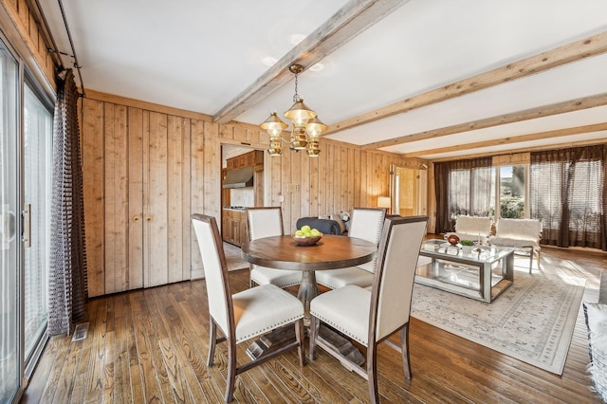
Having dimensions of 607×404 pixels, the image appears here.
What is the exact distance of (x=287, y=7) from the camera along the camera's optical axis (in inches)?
67.9

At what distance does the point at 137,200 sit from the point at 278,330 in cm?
257

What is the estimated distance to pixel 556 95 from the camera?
319cm

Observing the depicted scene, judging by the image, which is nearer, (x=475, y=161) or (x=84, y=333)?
(x=84, y=333)

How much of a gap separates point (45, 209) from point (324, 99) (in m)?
3.19

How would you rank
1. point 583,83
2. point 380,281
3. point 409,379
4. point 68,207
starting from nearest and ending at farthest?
point 380,281 < point 409,379 < point 68,207 < point 583,83

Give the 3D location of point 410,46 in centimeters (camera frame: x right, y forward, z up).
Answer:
(90, 217, 131)

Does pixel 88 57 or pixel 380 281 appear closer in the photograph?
pixel 380 281

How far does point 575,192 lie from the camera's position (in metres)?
5.78

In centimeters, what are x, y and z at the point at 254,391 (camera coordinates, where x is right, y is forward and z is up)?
(-31, 161, -119)

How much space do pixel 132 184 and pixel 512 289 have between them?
5.11 metres

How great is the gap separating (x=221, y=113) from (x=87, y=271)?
260 centimetres

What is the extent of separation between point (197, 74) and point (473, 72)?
2870 millimetres

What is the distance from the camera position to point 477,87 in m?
2.68

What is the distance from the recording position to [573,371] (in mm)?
1790

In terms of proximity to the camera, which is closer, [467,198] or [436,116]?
[436,116]

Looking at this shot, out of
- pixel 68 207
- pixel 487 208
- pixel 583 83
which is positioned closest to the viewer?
pixel 68 207

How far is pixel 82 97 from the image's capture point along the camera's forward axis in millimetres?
2922

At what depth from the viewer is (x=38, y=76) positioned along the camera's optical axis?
195 centimetres

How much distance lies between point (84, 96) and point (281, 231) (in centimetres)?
274

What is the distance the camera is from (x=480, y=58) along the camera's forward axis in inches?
93.8

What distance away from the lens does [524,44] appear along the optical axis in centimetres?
215

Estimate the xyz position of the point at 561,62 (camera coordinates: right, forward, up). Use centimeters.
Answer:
(218, 217, 119)
